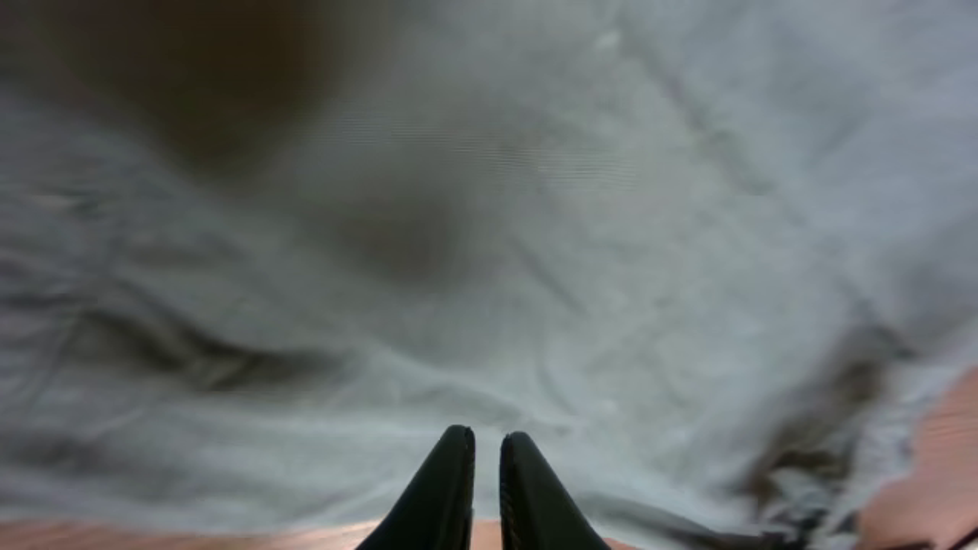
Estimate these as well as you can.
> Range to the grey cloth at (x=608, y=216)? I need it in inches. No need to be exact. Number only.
7
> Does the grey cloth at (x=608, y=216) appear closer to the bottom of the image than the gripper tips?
no
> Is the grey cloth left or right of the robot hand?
right
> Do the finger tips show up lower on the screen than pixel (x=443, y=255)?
yes
